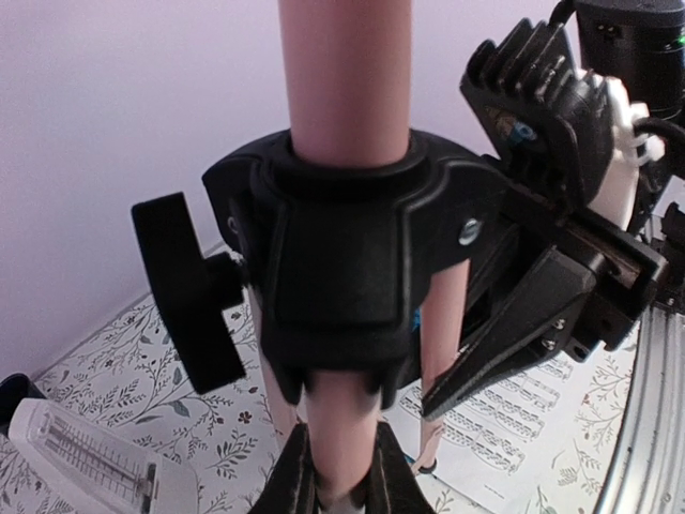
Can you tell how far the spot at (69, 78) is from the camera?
397 millimetres
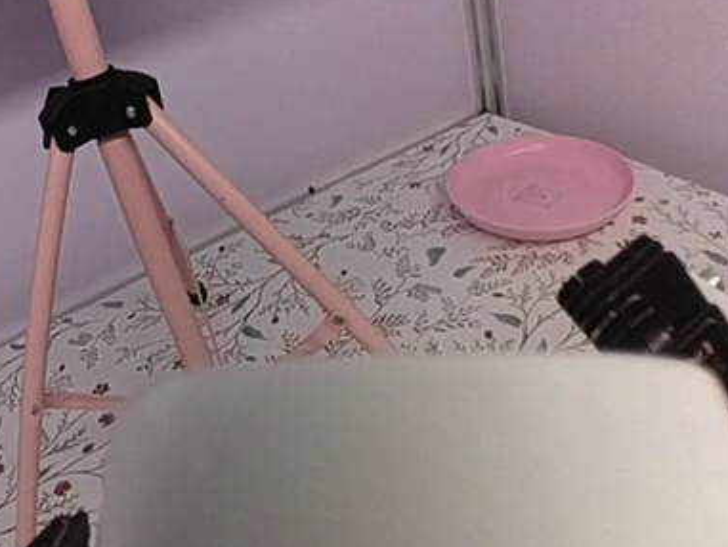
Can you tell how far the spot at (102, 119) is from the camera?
296 millimetres
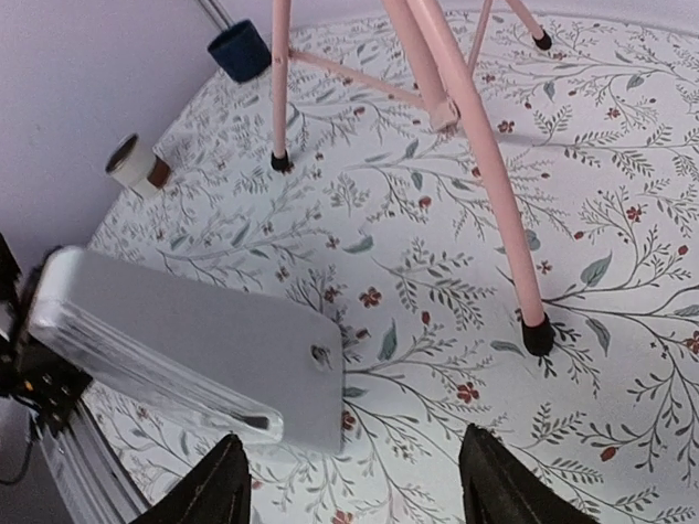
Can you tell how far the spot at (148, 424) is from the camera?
323 millimetres
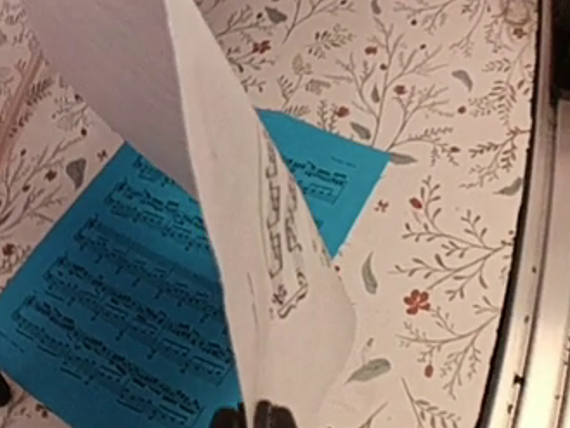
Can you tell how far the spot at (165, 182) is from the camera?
466 millimetres
